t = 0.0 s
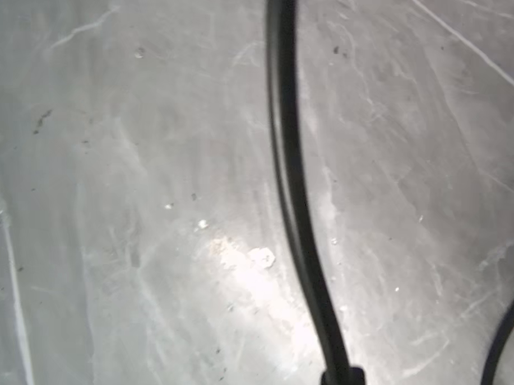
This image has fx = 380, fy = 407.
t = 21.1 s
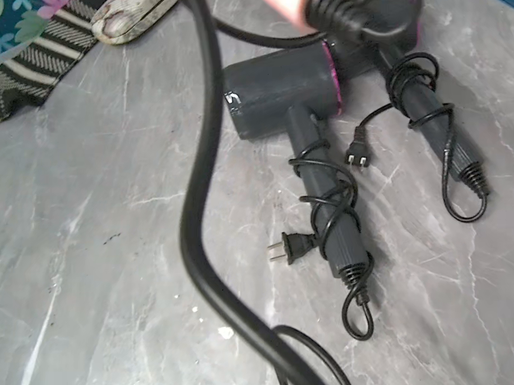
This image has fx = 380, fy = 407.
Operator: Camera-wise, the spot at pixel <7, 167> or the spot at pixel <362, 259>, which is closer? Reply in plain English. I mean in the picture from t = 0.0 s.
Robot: Of the spot at pixel <7, 167> and the spot at pixel <362, 259>, the camera is closer to the spot at pixel <362, 259>.
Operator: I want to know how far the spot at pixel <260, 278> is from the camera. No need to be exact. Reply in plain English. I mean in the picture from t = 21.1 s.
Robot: The image puts the spot at pixel <260, 278> at a depth of 356 mm.
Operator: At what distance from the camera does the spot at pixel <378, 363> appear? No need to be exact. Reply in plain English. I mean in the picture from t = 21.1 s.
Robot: The spot at pixel <378, 363> appears at a camera distance of 293 mm.
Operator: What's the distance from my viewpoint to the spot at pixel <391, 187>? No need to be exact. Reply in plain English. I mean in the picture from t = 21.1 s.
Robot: The image puts the spot at pixel <391, 187> at a depth of 371 mm.
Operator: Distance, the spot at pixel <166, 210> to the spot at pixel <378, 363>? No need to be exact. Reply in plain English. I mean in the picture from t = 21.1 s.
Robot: Between the spot at pixel <166, 210> and the spot at pixel <378, 363>, the distance is 254 mm.
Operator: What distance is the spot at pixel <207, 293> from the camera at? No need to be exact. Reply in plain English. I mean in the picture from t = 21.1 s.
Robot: The distance between the camera and the spot at pixel <207, 293> comes out to 83 mm.
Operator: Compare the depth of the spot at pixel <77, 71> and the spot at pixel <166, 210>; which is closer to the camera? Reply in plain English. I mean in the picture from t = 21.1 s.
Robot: Of the spot at pixel <166, 210> and the spot at pixel <77, 71>, the one nearer the lens is the spot at pixel <166, 210>.
